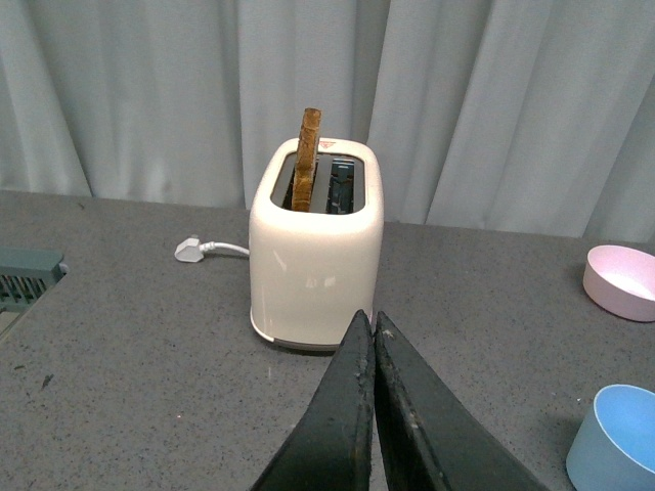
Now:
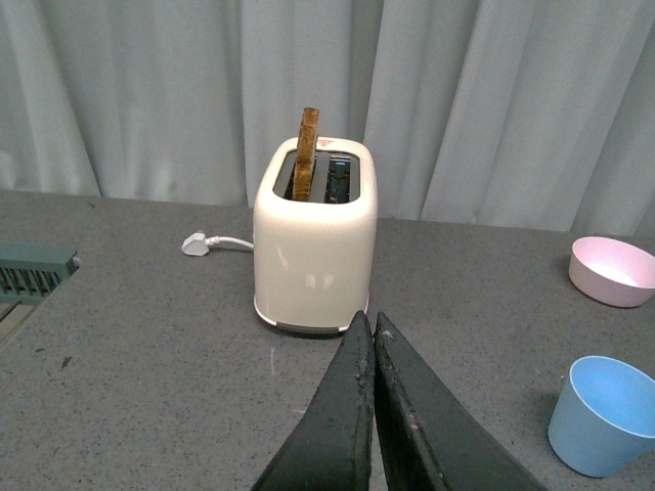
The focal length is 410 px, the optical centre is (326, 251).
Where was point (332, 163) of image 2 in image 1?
[334, 166]
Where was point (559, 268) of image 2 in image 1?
[572, 278]
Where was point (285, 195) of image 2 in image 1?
[283, 203]
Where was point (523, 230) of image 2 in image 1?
[533, 236]
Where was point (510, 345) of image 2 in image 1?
[522, 363]
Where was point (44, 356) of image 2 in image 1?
[23, 374]
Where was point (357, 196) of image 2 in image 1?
[362, 205]
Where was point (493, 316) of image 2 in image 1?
[504, 331]
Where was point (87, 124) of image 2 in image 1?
[76, 121]
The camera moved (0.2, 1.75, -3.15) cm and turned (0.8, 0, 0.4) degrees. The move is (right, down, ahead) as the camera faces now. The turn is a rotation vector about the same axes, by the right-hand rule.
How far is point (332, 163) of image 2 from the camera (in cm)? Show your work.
In image 1: (334, 166)
Lens distortion: small
With the camera's turn undone = (334, 166) rotated by (-0.8, 0, -0.4) degrees = (333, 172)
Parallax in y = 172 − 163 = 9 px, too small to triangulate
Estimated depth ≈ 50.3 cm
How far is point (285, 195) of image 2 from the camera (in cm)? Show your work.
In image 1: (283, 203)
Lens distortion: small
With the camera's turn undone = (283, 203) rotated by (-0.8, 0, -0.4) degrees = (283, 209)
Parallax in y = 209 − 195 = 14 px
Pixels from centre = 209 − 251 = -42 px
Depth = (focal length × move down − pixels from centre × move ahead) / parallax = (410 × 1.75 − (-42) × (-3.15)) / 14 = (717.5 − 132.3) / 14 = 585.2 / 14 = 41.8 cm
